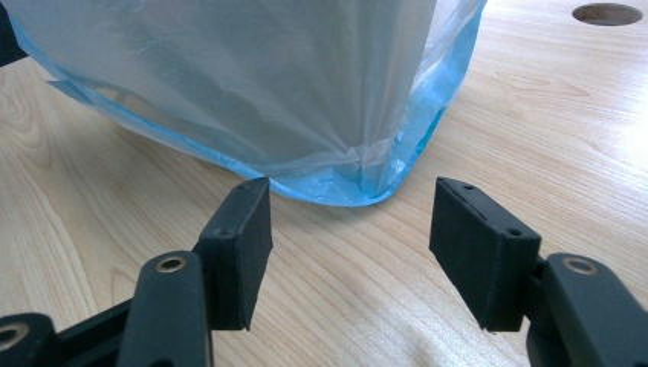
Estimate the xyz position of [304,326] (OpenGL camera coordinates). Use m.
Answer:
(-0.008, -0.063, -0.145)

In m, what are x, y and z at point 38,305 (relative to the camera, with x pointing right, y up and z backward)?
(-0.149, -0.064, -0.173)

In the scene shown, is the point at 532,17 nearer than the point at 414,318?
No

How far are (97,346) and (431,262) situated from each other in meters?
0.133

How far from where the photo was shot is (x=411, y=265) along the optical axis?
157 millimetres

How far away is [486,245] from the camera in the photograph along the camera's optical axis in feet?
0.248

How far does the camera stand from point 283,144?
175 mm

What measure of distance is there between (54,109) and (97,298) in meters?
0.255

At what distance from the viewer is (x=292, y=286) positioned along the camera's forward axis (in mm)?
159

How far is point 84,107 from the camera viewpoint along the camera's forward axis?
12.65 inches

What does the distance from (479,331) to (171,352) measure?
124mm

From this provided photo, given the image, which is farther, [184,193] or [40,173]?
[40,173]

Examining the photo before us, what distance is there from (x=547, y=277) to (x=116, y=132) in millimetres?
312

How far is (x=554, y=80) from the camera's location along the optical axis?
9.30 inches

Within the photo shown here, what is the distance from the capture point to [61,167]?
257mm

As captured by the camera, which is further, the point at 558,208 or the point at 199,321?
the point at 558,208

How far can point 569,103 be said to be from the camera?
0.218 m
